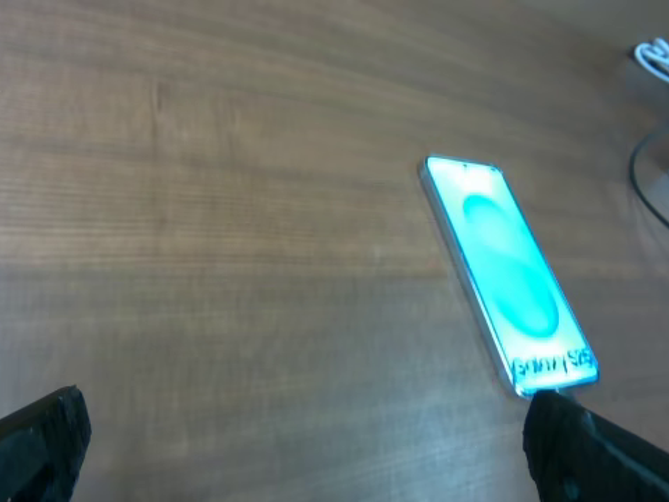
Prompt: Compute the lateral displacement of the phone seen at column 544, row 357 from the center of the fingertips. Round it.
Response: 12 cm right

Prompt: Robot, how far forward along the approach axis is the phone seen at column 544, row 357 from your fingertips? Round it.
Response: 11 cm

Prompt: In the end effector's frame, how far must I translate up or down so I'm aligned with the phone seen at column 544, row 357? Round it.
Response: 8 cm down

